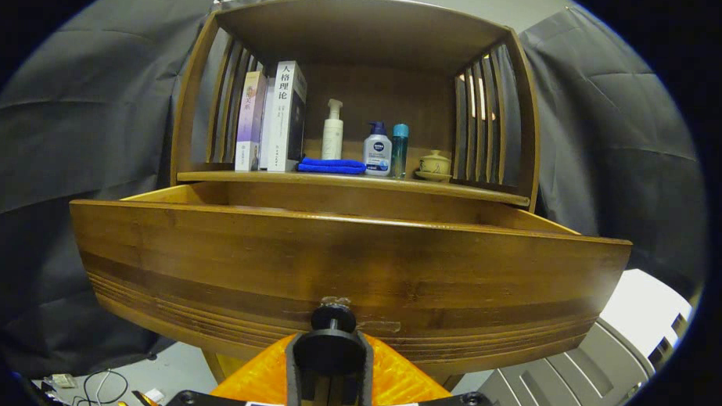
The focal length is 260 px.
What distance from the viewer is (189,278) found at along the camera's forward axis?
13.6 cm

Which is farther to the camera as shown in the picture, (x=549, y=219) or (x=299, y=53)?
(x=549, y=219)

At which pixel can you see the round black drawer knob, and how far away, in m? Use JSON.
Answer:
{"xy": [332, 335], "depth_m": 0.107}

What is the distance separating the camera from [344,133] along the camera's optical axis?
657 mm

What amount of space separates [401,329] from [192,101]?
45.0cm

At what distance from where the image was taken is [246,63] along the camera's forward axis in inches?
18.52

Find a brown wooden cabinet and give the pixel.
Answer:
[362,30]

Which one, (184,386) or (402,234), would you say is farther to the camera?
(184,386)

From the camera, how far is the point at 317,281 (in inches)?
5.46

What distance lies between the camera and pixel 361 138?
0.659 meters

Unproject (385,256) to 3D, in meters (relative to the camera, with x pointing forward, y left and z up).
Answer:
(0.138, -0.014, -0.034)

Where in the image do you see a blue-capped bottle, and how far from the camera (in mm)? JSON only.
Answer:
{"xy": [378, 149], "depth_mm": 554}

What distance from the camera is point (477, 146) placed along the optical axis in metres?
0.510

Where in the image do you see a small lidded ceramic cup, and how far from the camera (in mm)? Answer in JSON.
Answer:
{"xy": [435, 165], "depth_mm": 572}

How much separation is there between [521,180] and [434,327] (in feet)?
1.033

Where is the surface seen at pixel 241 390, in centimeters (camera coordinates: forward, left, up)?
(6.4, 4.5, -8.1)

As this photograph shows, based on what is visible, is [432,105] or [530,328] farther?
[432,105]

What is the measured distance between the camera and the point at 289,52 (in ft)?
1.763

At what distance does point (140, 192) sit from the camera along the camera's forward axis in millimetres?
631

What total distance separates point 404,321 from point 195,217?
15.0cm

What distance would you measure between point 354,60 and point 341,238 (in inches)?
25.98

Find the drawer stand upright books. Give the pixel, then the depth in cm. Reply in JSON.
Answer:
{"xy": [272, 116], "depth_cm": 45.1}

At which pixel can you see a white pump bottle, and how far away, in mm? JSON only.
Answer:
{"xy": [332, 131], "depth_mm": 551}
